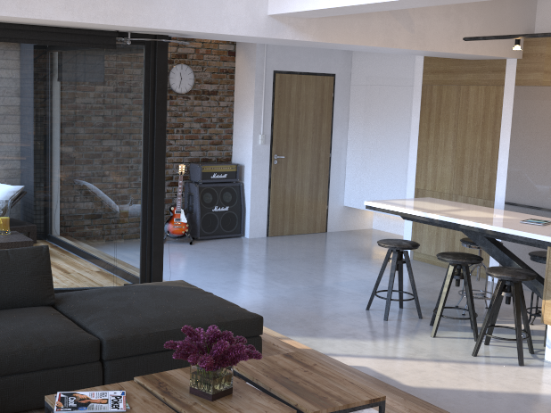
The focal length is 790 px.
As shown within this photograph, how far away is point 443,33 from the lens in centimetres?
719

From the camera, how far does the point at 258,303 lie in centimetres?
695

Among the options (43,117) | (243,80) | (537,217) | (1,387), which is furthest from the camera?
(243,80)

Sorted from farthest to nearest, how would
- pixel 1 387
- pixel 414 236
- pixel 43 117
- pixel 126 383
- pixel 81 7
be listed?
pixel 414 236 → pixel 43 117 → pixel 81 7 → pixel 1 387 → pixel 126 383

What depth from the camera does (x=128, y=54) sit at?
6.11 meters

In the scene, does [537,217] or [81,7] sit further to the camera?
[537,217]

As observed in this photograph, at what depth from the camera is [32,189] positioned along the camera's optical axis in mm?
6021

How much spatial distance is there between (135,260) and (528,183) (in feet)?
13.0

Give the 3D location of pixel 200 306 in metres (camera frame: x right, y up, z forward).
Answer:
(-0.44, -0.58, 4.60)

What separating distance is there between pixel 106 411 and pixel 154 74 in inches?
142

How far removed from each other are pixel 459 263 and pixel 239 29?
2.43m

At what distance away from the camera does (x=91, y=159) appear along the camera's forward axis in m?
6.13

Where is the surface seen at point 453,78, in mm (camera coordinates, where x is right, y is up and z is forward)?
(1888, 1367, 8563)

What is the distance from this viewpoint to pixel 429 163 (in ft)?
29.2

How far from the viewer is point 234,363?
3292mm

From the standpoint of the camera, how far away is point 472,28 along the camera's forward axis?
740 centimetres

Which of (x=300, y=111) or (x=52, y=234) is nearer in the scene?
(x=52, y=234)

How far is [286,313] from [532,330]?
1999 mm

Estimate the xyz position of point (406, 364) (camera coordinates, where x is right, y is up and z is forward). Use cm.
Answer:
(90, -110, 555)

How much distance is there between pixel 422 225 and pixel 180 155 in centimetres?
308

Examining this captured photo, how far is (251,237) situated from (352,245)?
1.28 m

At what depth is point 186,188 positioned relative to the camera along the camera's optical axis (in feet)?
32.5

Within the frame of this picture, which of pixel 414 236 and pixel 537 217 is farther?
pixel 414 236
